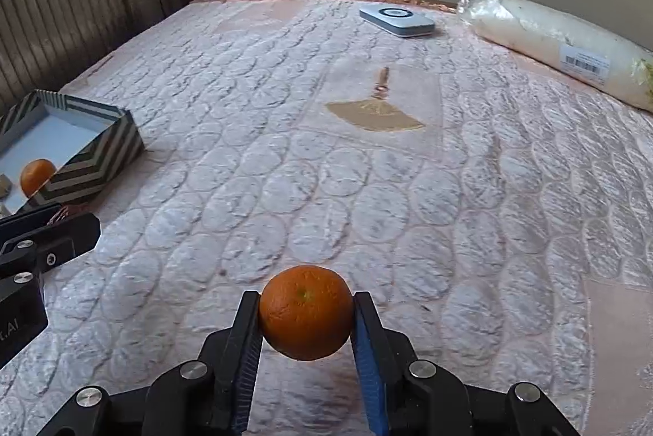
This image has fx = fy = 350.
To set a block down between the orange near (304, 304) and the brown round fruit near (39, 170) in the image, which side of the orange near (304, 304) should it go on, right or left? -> left
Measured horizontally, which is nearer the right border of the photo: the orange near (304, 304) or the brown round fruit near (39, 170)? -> the orange
